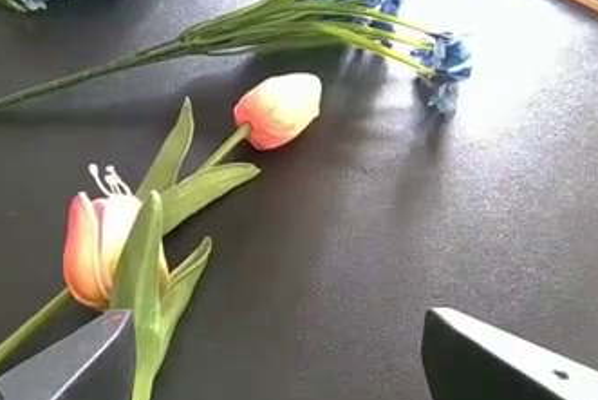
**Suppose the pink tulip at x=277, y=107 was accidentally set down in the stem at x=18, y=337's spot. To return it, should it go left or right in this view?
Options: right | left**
right

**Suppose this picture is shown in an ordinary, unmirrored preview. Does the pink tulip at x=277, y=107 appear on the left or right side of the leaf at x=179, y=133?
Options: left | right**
right

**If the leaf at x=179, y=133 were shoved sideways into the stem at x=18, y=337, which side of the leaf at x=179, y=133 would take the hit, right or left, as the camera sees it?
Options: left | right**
left

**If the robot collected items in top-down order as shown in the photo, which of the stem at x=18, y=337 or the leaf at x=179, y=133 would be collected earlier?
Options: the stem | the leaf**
the leaf

